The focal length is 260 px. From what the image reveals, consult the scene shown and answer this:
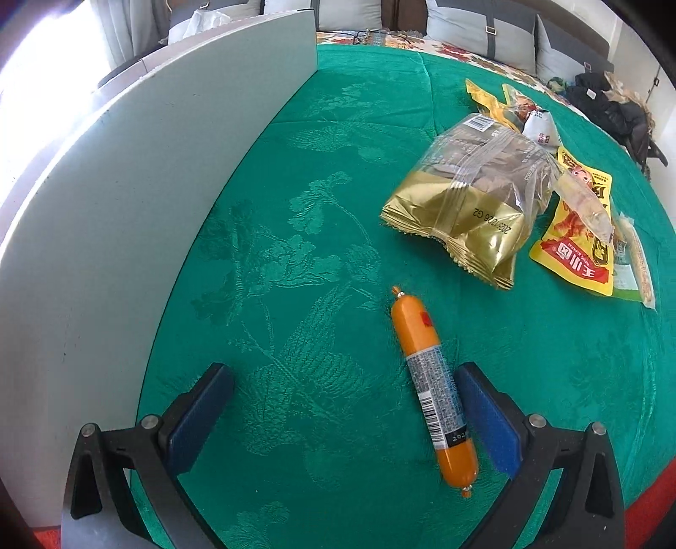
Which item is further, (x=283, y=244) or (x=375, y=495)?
(x=283, y=244)

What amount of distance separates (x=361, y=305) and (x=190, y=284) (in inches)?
3.80

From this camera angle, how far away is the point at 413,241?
0.456ft

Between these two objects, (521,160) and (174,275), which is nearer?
(521,160)

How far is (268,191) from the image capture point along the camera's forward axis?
0.157 meters

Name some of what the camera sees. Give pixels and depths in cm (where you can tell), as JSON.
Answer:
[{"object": "yellow pouch", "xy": [579, 249]}, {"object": "white box", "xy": [178, 139], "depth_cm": 9.9}, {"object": "orange sausage stick", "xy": [431, 389], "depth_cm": 9.8}]

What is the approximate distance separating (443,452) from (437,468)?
1.3cm

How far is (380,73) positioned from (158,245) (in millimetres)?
333

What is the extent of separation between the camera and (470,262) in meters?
0.109

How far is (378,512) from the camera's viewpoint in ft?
0.275

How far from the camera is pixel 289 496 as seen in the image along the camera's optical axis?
0.088m

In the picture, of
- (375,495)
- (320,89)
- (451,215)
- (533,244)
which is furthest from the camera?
(320,89)

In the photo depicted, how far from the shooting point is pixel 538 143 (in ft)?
0.558

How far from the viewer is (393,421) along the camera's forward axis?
0.336 ft

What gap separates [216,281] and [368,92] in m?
0.249

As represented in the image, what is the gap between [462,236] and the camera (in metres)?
0.110

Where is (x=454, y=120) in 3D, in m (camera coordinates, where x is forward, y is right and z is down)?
(0.200, 0.113, -0.169)

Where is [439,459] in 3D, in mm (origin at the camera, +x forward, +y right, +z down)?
(89, 43, 73)
